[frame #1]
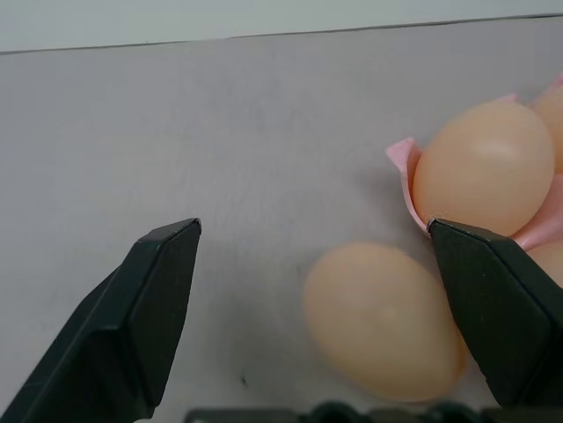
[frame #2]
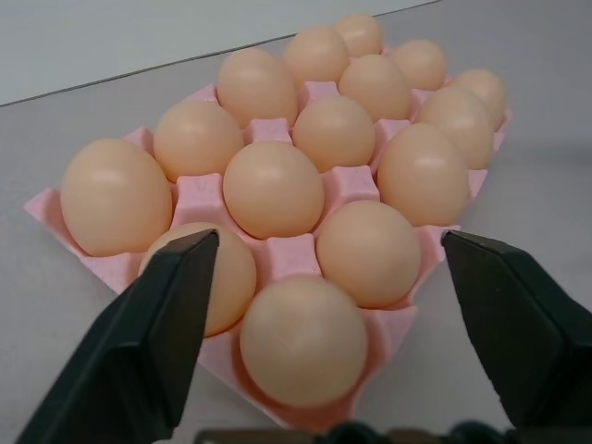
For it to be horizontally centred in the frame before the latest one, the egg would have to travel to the left.
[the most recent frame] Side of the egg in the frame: left.
